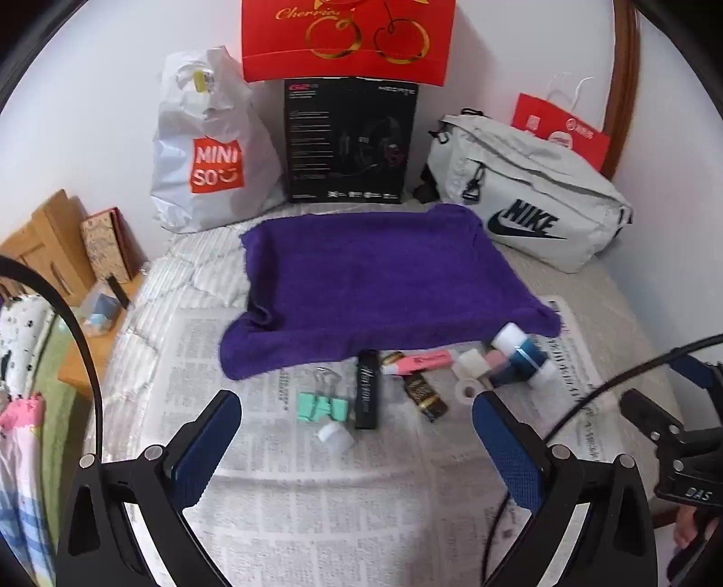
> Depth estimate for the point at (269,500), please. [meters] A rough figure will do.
0.18 meters
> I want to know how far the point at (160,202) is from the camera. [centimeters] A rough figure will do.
36 centimeters
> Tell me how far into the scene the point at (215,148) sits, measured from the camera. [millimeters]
300 millimeters
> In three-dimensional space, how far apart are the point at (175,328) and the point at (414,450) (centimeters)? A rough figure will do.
29 centimeters
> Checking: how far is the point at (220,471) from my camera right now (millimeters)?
190 millimeters
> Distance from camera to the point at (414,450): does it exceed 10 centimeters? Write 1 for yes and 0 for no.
1
